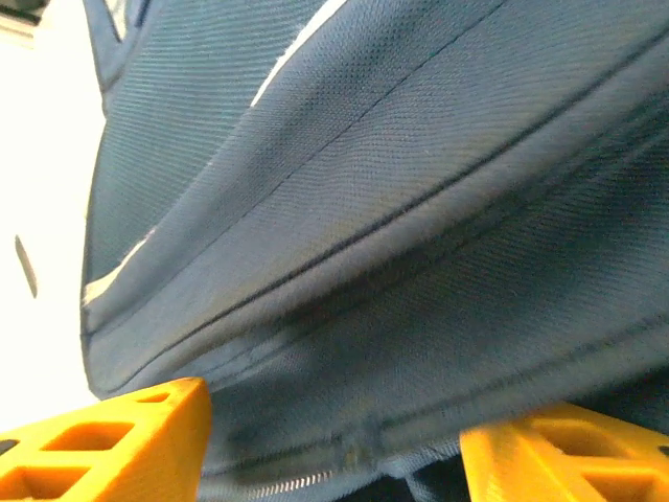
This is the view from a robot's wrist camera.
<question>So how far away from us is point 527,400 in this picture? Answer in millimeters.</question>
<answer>about 68 millimeters</answer>
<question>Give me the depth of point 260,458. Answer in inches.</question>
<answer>about 3.6 inches</answer>
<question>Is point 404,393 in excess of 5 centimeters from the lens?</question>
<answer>yes</answer>
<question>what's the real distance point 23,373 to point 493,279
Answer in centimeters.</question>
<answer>about 56.1 centimeters</answer>
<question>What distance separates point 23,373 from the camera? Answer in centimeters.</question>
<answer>about 46.3 centimeters</answer>
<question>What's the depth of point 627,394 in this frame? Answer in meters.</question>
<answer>about 0.072 meters</answer>
